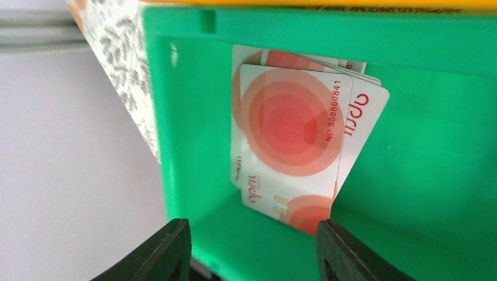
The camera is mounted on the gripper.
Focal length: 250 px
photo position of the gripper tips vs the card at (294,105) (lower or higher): lower
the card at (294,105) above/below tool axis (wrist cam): 37 mm up
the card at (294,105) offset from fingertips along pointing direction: 40 mm
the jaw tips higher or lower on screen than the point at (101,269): higher
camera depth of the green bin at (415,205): 134 mm
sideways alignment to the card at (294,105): 18 mm to the right
